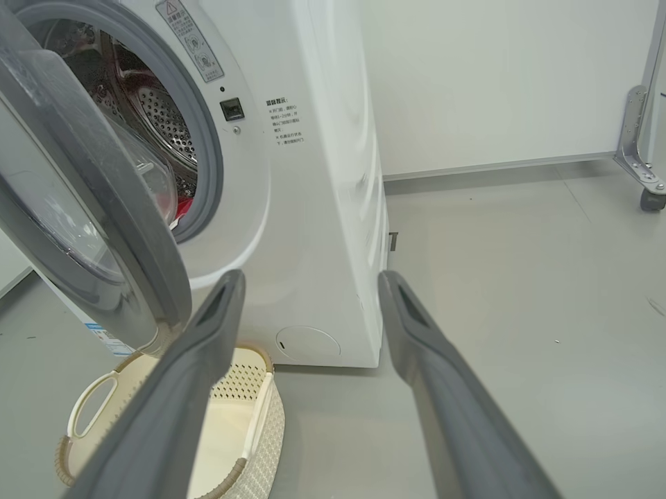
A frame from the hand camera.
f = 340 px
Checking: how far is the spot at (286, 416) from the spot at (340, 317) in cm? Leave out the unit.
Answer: 21.1
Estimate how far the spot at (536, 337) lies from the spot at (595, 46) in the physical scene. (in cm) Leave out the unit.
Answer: 63.7
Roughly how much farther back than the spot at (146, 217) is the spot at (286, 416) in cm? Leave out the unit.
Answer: 33.1
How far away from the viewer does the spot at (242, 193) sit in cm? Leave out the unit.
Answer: 42.8
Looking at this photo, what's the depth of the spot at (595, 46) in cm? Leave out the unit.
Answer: 77.9
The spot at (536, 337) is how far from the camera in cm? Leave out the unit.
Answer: 60.6
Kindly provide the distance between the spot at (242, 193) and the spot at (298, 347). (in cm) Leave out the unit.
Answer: 28.5
